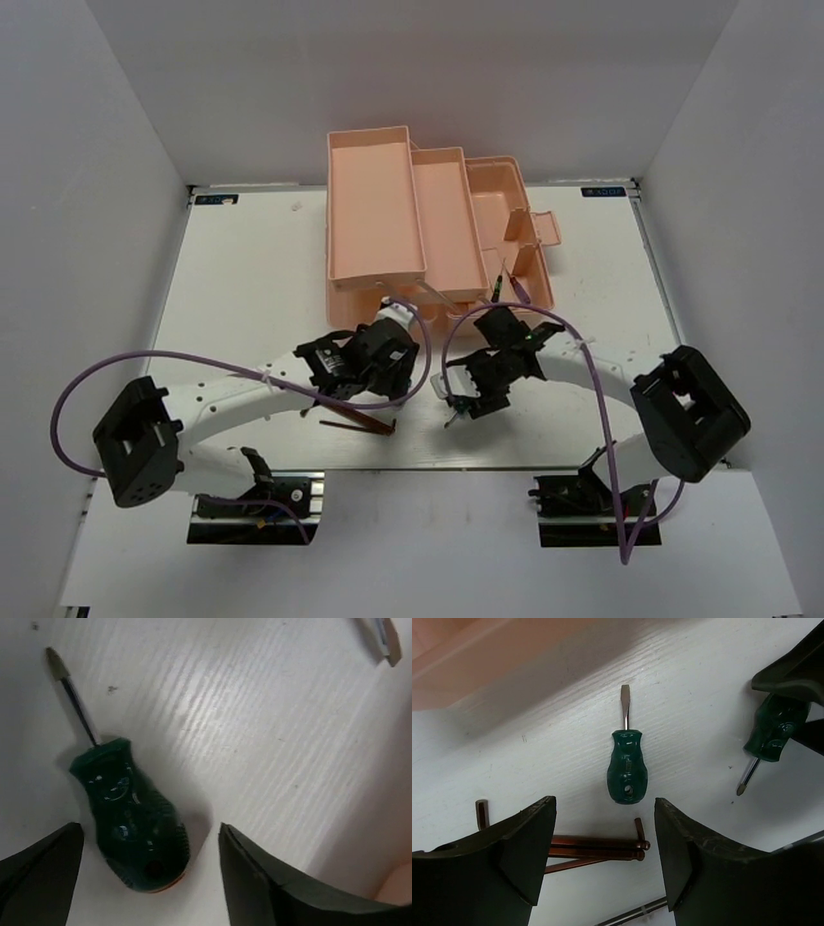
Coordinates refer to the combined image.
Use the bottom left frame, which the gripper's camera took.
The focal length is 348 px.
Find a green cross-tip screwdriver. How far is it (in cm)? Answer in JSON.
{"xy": [131, 818], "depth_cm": 12.5}
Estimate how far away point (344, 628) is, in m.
0.143
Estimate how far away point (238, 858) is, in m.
0.114
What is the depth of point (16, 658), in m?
0.126
